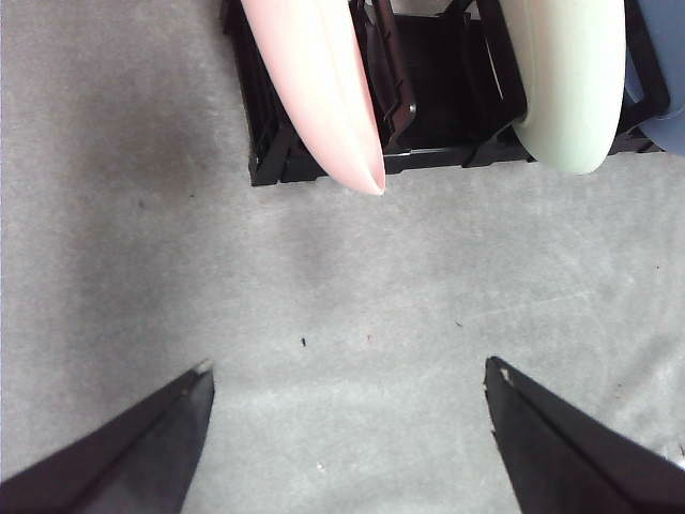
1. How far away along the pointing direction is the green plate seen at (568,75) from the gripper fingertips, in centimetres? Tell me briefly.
Still 14.3 cm.
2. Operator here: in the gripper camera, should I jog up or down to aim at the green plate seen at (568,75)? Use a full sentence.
Go up to aim at the green plate seen at (568,75).
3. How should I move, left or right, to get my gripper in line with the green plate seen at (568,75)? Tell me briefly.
Right, judging by the image.
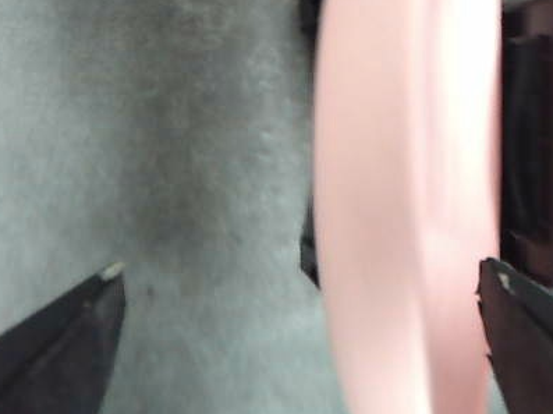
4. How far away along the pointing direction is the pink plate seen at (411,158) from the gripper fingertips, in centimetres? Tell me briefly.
Still 0.9 cm.
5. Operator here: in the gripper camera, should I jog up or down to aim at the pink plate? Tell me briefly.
Go up to aim at the pink plate.
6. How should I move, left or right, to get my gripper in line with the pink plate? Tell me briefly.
Right, judging by the image.
